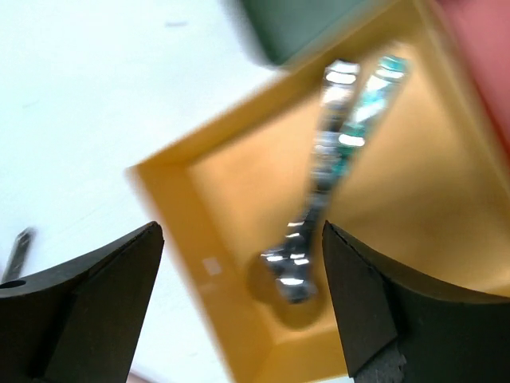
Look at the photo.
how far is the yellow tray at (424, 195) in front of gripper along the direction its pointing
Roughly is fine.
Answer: 52 millimeters.
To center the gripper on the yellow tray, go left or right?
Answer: Right.
